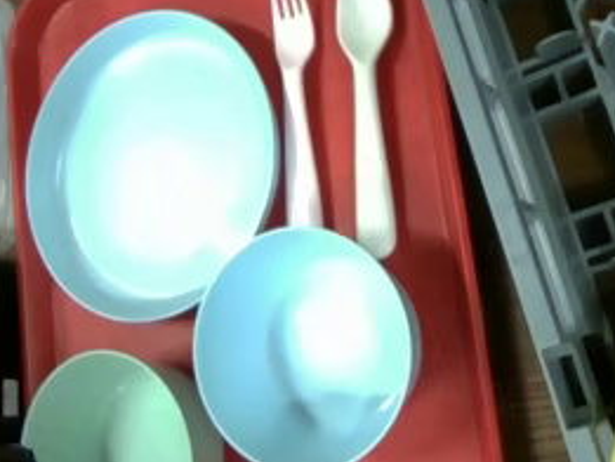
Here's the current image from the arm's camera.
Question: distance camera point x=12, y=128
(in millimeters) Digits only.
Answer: 527

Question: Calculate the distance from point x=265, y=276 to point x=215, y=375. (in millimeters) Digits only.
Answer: 56

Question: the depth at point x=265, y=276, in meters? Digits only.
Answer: 0.405

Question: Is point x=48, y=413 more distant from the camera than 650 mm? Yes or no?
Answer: no

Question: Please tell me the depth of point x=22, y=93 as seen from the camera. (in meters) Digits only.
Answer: 0.532

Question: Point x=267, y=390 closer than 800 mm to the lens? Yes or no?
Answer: yes

